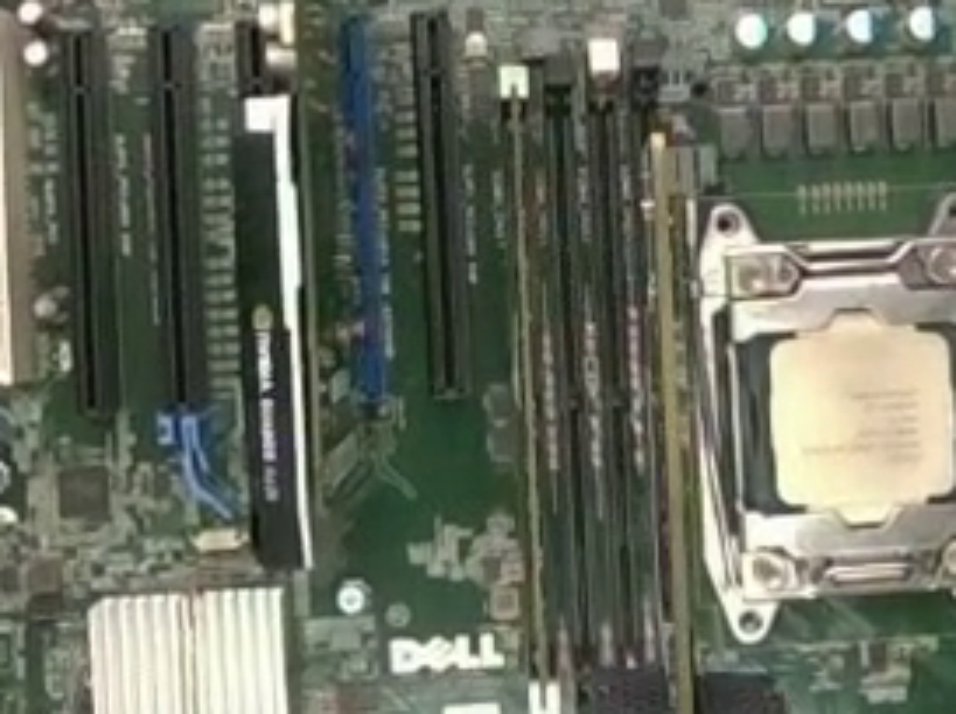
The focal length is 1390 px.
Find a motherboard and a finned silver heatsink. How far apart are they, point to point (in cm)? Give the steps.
Motherboard: pixel (516, 267), depth ≈ 32.9 cm
Finned silver heatsink: pixel (190, 663), depth ≈ 31.4 cm
Difference across the image ≈ 11.6 cm
Depth difference = 32.9 - 31.4 = 1.5 cm
Distance = sqrt(difference across the image^2 + depth difference^2) = sqrt(11.6^2 + 1.5^2) = 11.7 cm
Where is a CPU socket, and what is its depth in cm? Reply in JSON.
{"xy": [859, 446], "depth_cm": 32.5}
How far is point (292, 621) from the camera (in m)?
0.322
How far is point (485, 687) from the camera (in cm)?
32.6
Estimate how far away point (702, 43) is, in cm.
33.4
